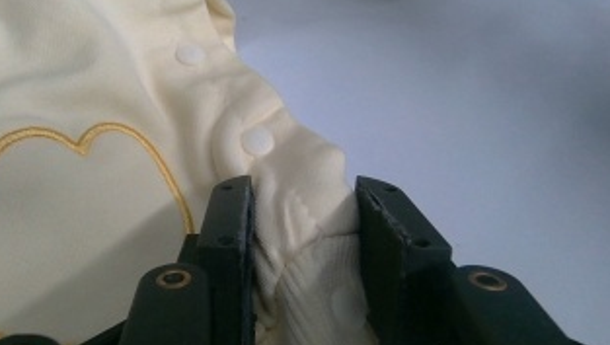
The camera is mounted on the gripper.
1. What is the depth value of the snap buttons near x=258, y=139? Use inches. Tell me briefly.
That's 4.0 inches.
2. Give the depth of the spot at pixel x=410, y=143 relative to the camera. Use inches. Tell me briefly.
Depth: 7.5 inches.
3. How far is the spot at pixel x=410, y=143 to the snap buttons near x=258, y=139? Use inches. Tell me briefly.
I get 4.1 inches.
